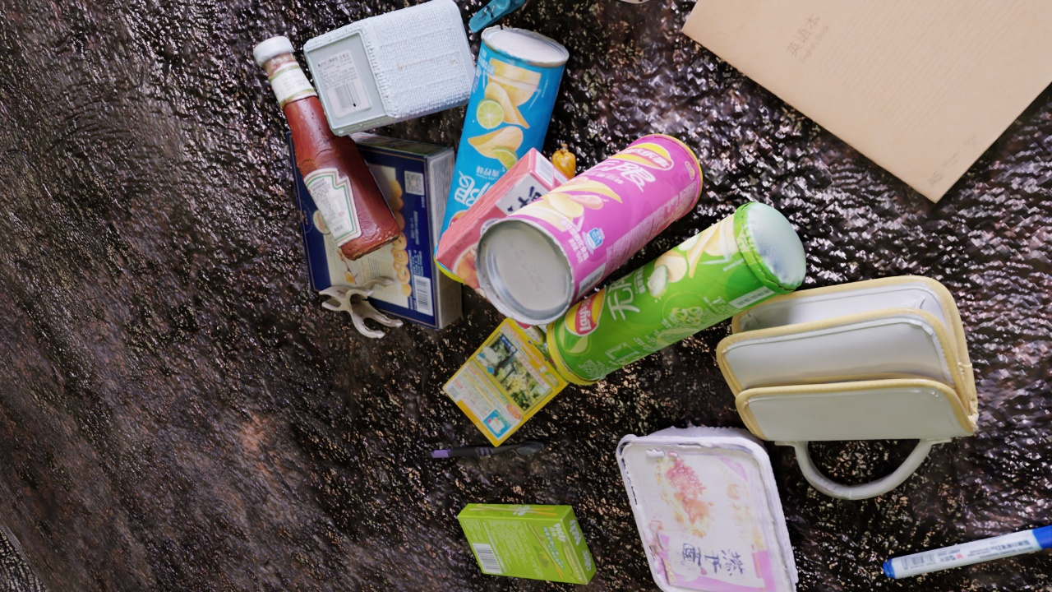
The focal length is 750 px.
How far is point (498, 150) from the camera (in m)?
0.602
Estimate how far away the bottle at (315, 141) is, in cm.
68.6
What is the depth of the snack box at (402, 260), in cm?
76.3
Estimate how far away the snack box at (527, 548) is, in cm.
85.6
